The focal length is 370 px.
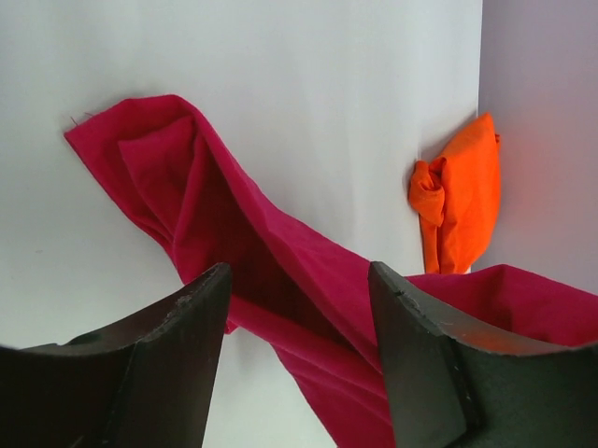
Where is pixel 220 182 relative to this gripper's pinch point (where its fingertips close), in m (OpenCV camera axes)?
(-0.044, -0.042, 0.053)

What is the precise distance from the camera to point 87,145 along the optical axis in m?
0.179

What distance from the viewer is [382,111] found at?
36.2 centimetres

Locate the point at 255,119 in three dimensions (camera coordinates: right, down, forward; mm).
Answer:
(-32, -74, 252)

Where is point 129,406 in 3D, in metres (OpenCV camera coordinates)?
(-0.031, 0.032, 0.065)

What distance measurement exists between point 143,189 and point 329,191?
0.166 m

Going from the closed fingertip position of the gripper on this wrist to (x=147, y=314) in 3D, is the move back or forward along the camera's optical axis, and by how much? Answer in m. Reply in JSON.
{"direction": "back", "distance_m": 0.057}

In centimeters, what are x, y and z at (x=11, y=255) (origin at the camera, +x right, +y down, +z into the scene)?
(-13.3, 1.3, 16.6)

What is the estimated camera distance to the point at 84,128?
6.98 inches

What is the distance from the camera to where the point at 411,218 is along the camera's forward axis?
438 millimetres

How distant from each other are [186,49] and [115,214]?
0.102 metres

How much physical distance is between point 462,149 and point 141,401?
0.460m

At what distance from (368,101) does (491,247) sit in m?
0.430

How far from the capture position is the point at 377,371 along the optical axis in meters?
0.147

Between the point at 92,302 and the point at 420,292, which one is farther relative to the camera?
the point at 92,302

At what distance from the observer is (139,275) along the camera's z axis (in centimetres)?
21.1

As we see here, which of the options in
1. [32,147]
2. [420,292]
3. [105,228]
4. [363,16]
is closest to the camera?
[420,292]

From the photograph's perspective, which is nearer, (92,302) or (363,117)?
(92,302)

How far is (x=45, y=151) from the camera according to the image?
169 mm

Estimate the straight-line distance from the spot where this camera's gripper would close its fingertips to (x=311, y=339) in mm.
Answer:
35

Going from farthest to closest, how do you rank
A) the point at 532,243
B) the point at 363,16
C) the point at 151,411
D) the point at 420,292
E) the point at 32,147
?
1. the point at 532,243
2. the point at 363,16
3. the point at 32,147
4. the point at 420,292
5. the point at 151,411

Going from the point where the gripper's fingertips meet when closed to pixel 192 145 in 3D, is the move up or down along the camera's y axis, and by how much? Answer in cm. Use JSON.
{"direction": "up", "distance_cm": 6.2}

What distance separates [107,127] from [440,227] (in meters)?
0.385

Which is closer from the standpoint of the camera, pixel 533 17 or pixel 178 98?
pixel 178 98

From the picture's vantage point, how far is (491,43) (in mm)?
546

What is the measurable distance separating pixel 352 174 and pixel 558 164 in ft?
1.265

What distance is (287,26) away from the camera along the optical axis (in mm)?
260
